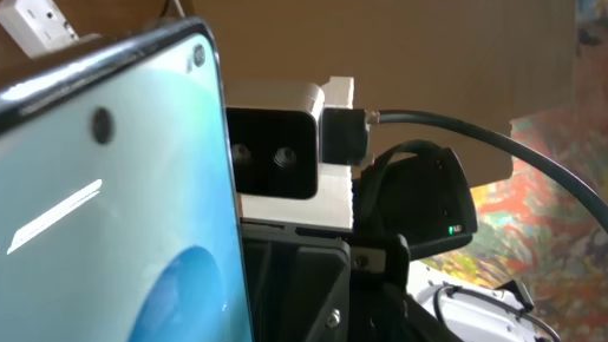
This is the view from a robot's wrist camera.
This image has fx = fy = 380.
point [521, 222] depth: 268 cm
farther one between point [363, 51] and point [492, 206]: point [492, 206]
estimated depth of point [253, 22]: 83 cm
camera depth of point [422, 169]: 23 cm
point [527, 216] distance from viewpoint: 266 cm
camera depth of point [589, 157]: 244 cm
